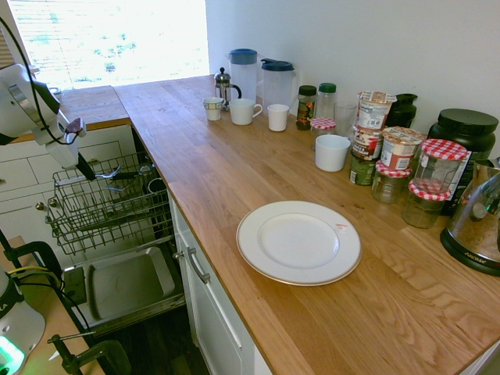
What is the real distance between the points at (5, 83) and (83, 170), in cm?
29.4
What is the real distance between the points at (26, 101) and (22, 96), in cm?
1.4
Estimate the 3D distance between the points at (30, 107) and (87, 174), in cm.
28.6
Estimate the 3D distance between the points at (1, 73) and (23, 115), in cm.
12.9
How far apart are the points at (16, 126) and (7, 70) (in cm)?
14.5
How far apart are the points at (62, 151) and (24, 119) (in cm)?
12.4
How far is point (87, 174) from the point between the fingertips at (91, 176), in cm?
2.0
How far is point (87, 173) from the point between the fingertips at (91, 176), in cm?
2.2
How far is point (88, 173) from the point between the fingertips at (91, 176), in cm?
2.3
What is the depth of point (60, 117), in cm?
81.4
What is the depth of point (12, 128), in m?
0.673
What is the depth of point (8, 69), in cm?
70.6
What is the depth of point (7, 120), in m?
0.661
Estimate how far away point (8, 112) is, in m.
0.659
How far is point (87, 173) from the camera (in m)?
0.926
